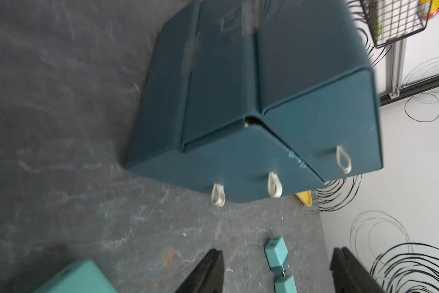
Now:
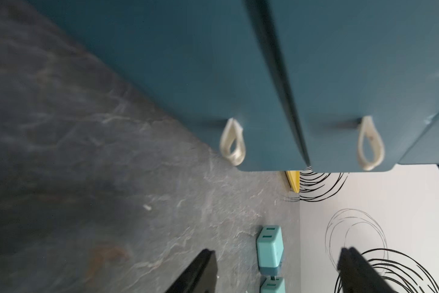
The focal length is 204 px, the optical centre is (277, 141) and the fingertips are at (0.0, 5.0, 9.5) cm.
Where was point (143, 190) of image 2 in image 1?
[181, 226]
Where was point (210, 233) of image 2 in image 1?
[222, 245]
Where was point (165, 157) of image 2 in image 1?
[189, 208]
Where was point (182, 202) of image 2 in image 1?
[202, 229]
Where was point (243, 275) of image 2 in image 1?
[255, 272]
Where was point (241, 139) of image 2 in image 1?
[222, 192]
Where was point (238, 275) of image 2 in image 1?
[249, 271]
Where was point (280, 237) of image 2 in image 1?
[283, 244]
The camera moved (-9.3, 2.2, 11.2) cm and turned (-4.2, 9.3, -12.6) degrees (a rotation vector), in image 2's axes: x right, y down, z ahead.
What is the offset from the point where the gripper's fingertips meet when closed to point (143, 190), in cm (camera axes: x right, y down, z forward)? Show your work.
In image 1: (181, 226)
Lens distortion: small, but non-square pixels can throw off triangulation
Estimated depth ≈ 10.3 cm
Right of the camera ≈ -6.8 cm
Down from the camera ≈ 2.3 cm
From the fingertips = (right, down, depth) − fingertips = (-6.8, 2.3, 10.3) − (0.0, 5.0, 9.5) = (-6.8, -2.7, 0.8) cm
Between the fingers? no
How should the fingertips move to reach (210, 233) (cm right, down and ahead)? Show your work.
In image 1: (222, 245)
Lens distortion: small
Without the rotation = (222, 245) rotated by (4.2, -9.3, 12.6) degrees = (166, 215)
Disparity in x = 166 − 210 = -44 px
Pixels from centre = 166 − 277 = -111 px
Depth = (focal length × move right − pixels from centre × move ahead) / disparity = (204 × (-9.3) − (-111) × 11.2) / (-44) = (-1897.2 − (-1243.2)) / (-44) = -654 / (-44) = 14.9 cm
Right of the camera ≈ -5.0 cm
Down from the camera ≈ 6.3 cm
From the fingertips = (right, down, depth) − fingertips = (-5.0, 6.3, 14.9) − (0.0, 5.0, 9.5) = (-5.0, 1.3, 5.4) cm
Between the fingers? no
